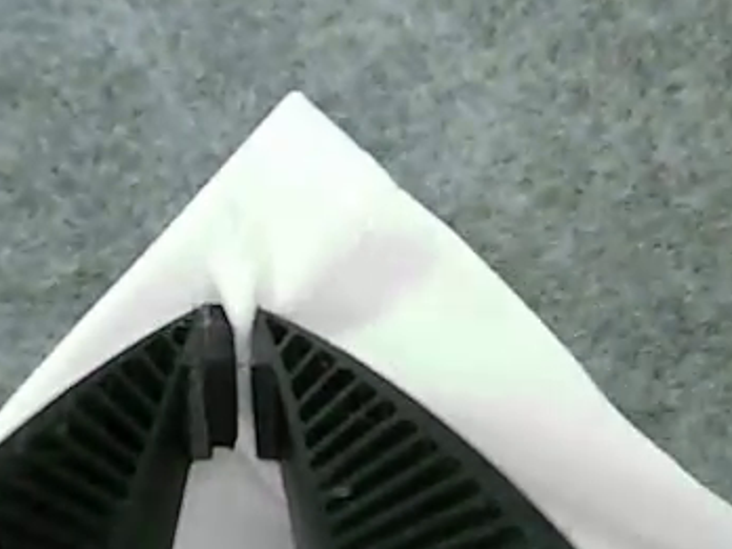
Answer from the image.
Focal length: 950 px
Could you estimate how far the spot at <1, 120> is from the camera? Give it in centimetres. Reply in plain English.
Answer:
The distance from the camera to the spot at <1, 120> is 11.7 cm.
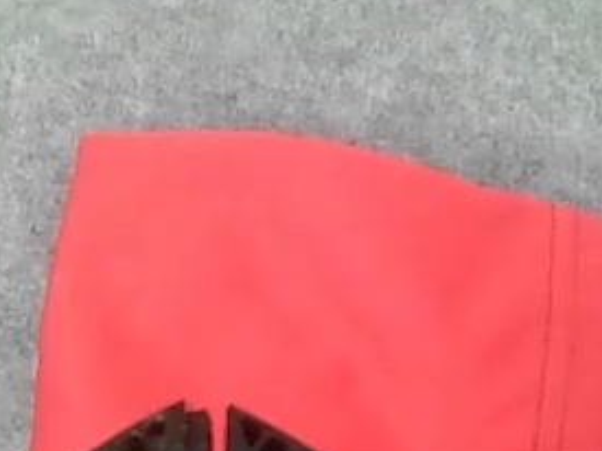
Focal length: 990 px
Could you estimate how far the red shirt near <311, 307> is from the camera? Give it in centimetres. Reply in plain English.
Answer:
The distance from the camera to the red shirt near <311, 307> is 27.7 cm.
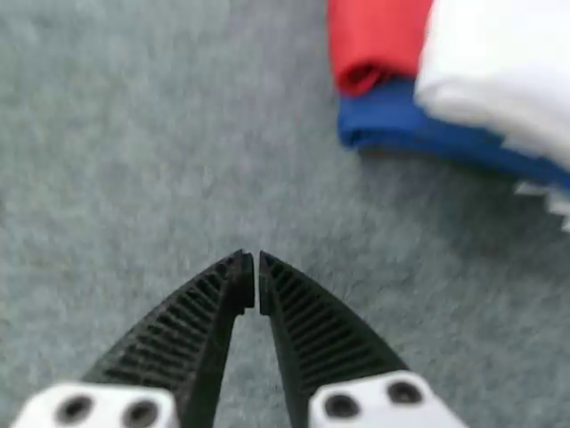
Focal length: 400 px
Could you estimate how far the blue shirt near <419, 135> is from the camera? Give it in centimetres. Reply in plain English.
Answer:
The distance from the camera to the blue shirt near <419, 135> is 14.0 cm.
